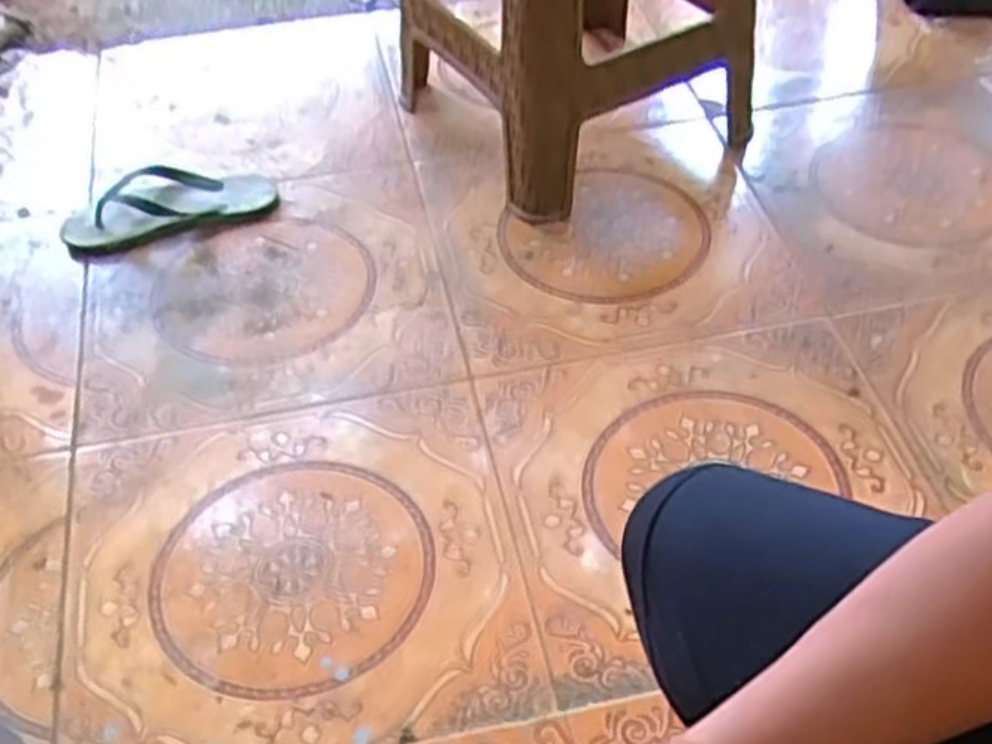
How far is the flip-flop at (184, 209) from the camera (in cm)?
119.9
